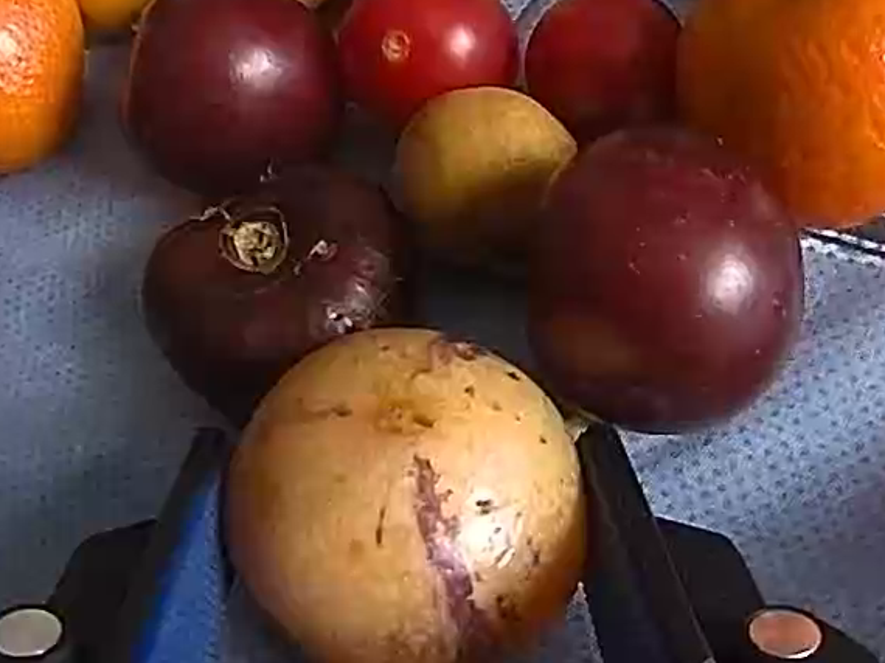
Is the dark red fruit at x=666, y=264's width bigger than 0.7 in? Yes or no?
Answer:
yes
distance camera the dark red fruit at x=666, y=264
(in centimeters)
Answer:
10.9
